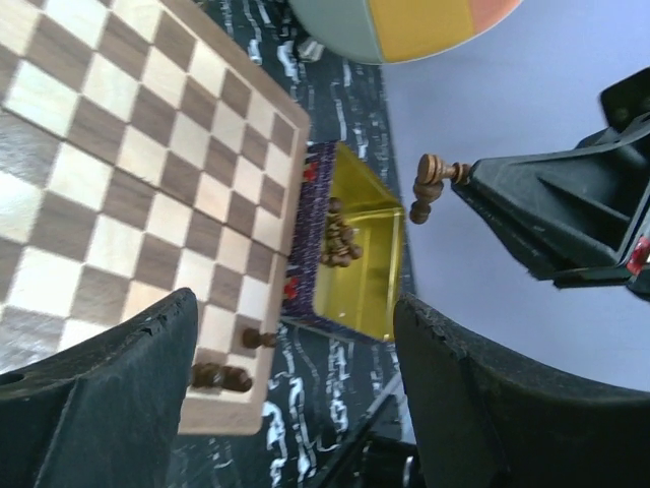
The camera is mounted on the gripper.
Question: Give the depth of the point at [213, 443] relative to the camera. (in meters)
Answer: 0.330 m

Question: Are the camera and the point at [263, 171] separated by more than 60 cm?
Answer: no

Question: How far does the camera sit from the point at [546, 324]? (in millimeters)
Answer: 658 mm

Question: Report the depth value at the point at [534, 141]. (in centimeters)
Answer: 59.7 cm

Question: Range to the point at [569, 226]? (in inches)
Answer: 9.0 in

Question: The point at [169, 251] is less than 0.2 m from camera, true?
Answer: no

